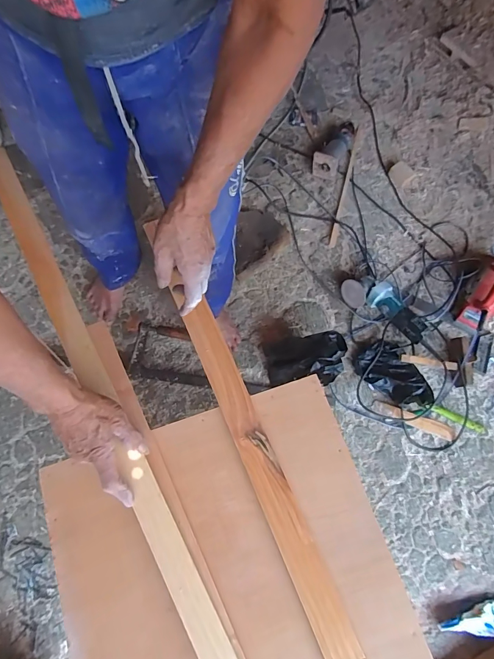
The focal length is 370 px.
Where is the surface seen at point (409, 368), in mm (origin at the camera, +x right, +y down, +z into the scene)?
(461, 112, 1030)

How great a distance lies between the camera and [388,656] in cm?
45.6

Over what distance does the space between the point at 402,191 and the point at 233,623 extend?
1280 millimetres

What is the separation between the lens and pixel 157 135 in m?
0.539

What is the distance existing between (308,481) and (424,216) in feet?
3.385

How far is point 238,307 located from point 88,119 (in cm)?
72.9

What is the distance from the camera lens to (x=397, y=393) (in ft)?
3.299

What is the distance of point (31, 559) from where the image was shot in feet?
2.929

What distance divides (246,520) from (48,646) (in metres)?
0.703

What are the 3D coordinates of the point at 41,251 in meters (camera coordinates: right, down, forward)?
(-0.326, -0.123, 0.610)

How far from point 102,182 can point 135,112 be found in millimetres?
205

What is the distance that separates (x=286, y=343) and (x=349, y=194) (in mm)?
583

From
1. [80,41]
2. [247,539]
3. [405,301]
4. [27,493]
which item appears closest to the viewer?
[80,41]

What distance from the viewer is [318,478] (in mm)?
536

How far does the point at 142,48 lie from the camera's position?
0.413 metres

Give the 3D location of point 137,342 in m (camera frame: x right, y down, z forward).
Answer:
(-0.309, 0.037, 1.073)

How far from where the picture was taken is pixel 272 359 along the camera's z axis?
1.015 m

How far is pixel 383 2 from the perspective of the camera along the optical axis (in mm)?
1534

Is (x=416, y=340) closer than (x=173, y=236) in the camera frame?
No

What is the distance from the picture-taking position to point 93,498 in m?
0.525

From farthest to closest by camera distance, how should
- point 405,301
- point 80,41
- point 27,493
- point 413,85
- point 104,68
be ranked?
point 413,85 > point 405,301 > point 27,493 > point 104,68 > point 80,41

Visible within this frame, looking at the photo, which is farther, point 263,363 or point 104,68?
point 263,363
